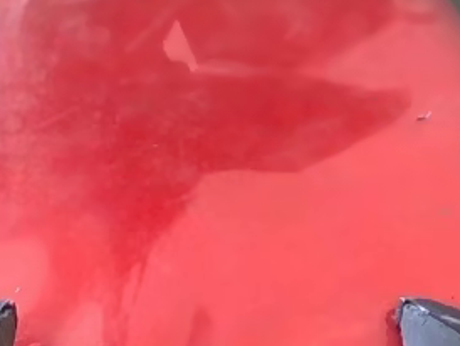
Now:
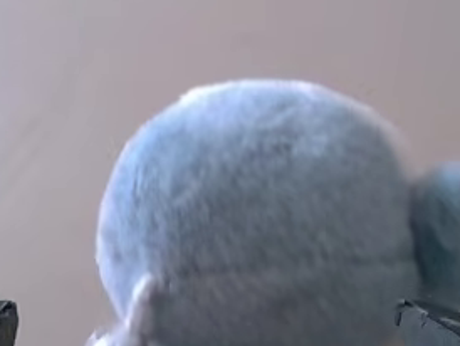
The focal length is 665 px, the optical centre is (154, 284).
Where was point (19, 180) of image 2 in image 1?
out of view
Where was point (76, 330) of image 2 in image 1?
out of view
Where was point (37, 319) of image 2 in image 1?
out of view
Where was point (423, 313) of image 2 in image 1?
on the gripper
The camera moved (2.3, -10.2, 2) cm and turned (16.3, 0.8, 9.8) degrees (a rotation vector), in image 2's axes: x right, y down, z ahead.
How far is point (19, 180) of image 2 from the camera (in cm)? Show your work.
Same point in image 1: out of view, so can't triangulate
Depth by eye ~ 26.6 cm
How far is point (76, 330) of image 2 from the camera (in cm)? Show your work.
Same point in image 1: out of view, so can't triangulate
Depth by eye ~ 21.6 cm
